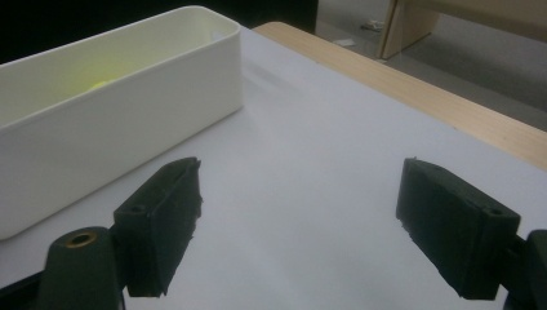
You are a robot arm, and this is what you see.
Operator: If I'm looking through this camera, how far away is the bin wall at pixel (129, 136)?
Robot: 0.249 m
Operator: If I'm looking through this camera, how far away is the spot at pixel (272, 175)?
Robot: 0.272 m
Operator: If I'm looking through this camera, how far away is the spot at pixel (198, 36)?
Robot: 0.335 m
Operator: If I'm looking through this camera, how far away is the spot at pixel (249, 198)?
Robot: 0.254 m
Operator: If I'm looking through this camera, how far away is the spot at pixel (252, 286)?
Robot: 0.204 m
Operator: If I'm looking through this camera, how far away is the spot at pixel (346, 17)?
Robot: 2.061 m
